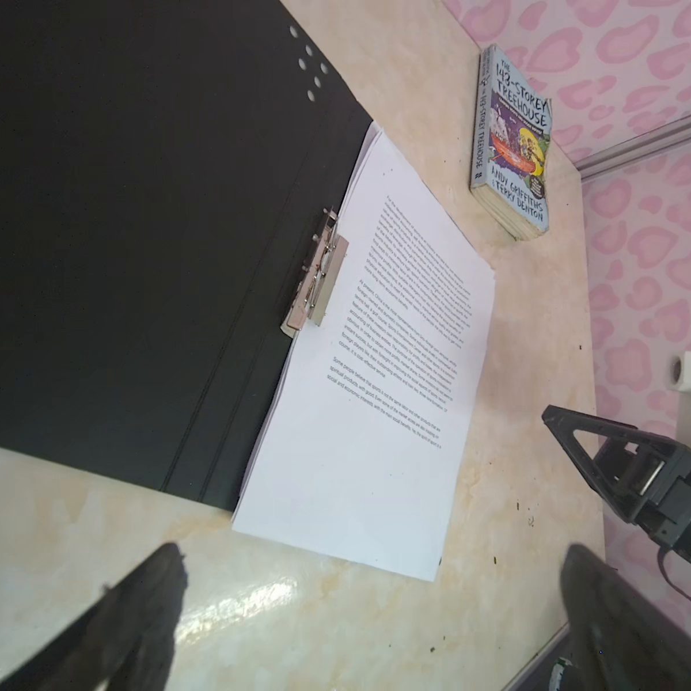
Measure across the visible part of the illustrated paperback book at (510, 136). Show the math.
Real size ≈ 21.6 cm
Edges: (508, 232), (513, 65)
Size in the image = √((513 − 508)² + (232 − 65)²) = 167 px
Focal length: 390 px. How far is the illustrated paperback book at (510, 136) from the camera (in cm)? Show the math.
Depth = focal length × real size ÷ size in the image = 390 × 21.6 ÷ 167 = 50.4 cm
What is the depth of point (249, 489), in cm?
22.9
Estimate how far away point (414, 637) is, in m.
0.316
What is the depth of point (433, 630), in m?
0.335
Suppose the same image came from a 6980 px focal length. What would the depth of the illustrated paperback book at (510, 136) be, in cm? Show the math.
Depth = focal length × real size ÷ size in the image = 6980 × 21.6 ÷ 167 = 902.8 cm
